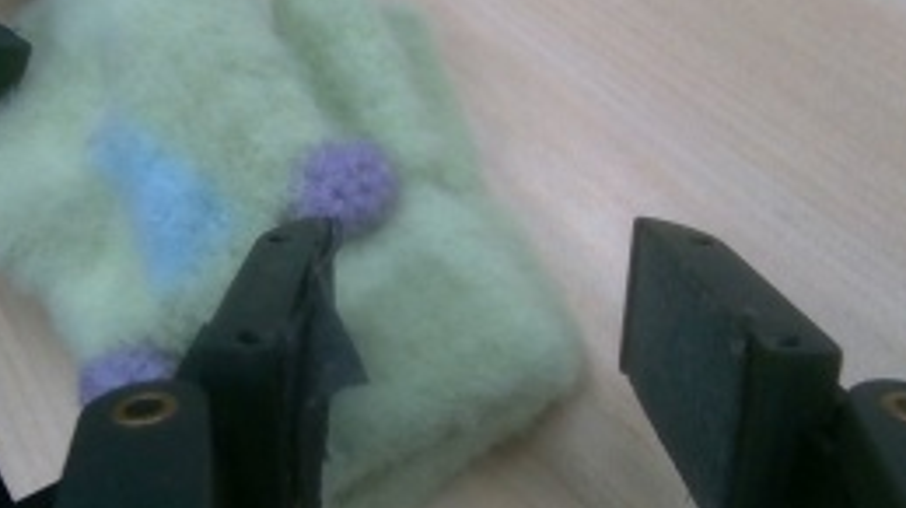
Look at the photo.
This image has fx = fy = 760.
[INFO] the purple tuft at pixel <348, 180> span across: 1.3cm.
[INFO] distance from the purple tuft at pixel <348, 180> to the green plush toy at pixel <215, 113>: 2.3cm.
